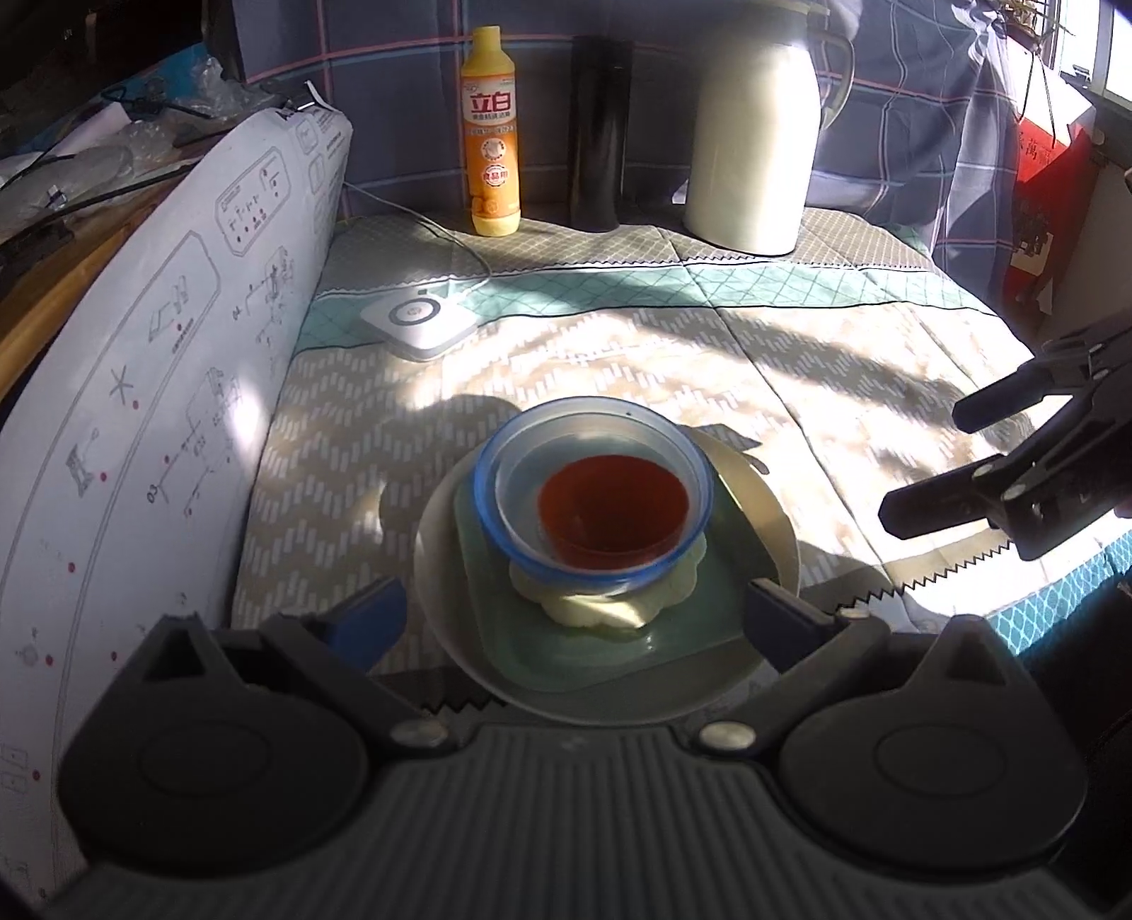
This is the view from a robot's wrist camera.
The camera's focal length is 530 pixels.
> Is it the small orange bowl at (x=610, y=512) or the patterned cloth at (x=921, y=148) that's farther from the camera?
The patterned cloth.
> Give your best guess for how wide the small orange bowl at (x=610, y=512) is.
65mm.
